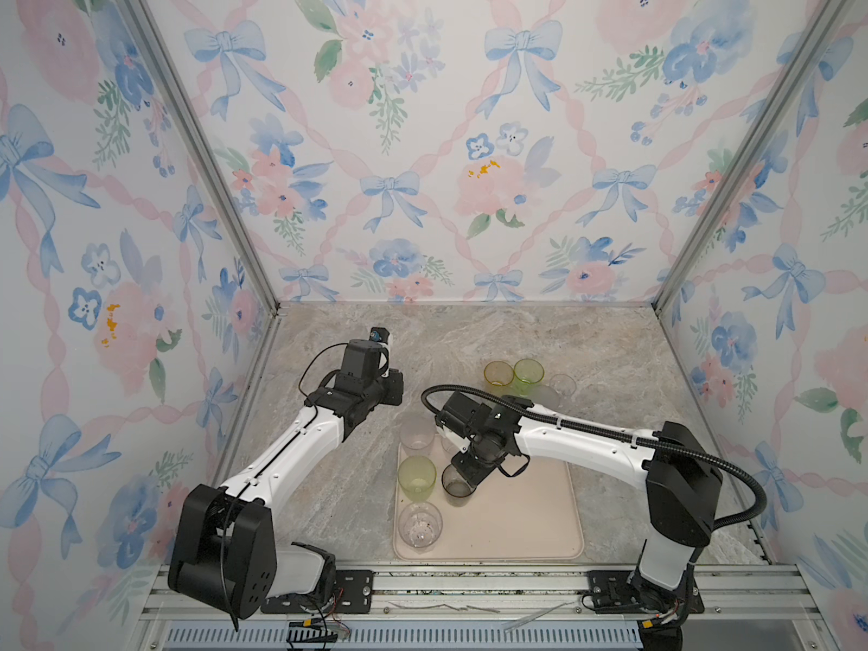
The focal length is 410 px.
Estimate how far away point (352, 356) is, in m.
0.658
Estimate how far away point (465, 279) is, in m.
1.222
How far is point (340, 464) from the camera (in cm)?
92.1
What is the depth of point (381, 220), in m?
1.068
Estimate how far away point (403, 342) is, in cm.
115.4
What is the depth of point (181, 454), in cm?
84.2
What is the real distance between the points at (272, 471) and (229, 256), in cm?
79.4
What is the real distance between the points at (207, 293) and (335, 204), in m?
0.379
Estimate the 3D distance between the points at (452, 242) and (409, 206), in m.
0.156
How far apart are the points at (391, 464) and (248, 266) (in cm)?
67.7
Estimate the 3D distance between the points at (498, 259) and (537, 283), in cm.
15.6
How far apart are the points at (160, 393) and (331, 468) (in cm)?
37.0
